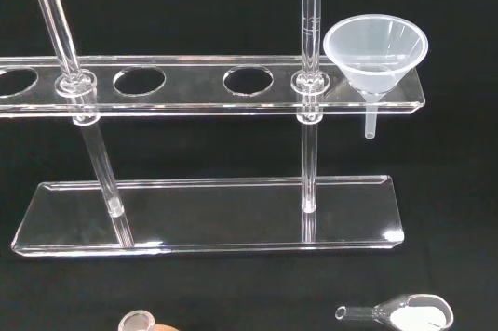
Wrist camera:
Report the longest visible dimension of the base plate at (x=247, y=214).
16.0 inches
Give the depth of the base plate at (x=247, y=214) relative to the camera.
24.7 inches
